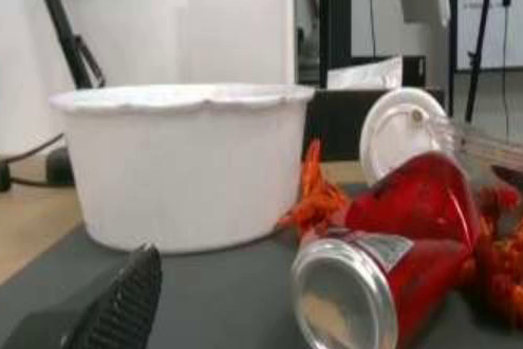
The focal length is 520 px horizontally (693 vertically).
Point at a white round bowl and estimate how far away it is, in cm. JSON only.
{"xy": [185, 167], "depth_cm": 38.5}
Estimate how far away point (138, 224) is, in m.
0.398
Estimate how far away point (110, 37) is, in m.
0.821
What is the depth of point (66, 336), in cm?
8.2
